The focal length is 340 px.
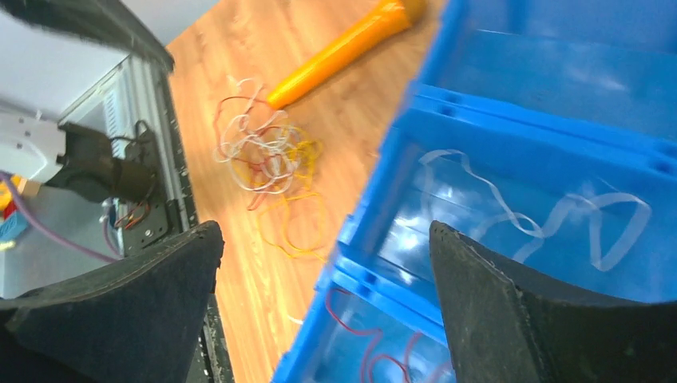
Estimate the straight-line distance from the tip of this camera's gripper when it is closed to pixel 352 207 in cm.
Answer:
25.4

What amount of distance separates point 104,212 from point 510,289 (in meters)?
0.679

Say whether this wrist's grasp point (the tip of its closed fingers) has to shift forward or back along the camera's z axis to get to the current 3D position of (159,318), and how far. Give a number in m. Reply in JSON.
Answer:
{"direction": "back", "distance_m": 0.050}

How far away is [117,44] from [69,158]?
0.341 meters

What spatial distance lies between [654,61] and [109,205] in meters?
0.750

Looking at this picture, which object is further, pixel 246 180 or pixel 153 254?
pixel 246 180

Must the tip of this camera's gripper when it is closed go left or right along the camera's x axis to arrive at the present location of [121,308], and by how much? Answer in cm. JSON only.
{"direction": "left", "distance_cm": 4.6}

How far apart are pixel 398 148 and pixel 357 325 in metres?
0.192

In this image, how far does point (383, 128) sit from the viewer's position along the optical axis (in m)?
0.409

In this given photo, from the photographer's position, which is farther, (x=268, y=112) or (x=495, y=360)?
(x=268, y=112)

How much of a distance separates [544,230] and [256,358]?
1.129ft

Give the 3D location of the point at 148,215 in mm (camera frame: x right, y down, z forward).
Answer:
(-294, 40, 536)

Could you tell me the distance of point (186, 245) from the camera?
0.380 ft

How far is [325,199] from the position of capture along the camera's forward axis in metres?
0.420

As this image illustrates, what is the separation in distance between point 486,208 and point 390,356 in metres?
0.176

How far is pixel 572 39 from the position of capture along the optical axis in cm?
33.4

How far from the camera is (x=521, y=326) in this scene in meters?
0.073

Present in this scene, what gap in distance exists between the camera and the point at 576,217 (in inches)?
11.86

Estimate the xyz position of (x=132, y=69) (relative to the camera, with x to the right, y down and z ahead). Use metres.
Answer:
(-0.396, -0.236, 0.666)

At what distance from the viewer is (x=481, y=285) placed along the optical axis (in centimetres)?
9.3

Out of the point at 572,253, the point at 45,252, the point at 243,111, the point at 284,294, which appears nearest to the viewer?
the point at 572,253

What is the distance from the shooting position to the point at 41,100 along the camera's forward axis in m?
0.700

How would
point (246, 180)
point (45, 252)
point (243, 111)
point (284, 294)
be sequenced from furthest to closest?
point (45, 252) > point (243, 111) > point (246, 180) > point (284, 294)

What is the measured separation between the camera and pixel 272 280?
42.5 centimetres

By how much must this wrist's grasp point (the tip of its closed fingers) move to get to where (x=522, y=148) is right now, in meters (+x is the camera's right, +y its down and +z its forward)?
(0.146, -0.049, 0.105)

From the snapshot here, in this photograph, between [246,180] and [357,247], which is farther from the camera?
[246,180]

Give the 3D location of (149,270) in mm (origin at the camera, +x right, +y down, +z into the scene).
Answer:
(-51, 22, 94)
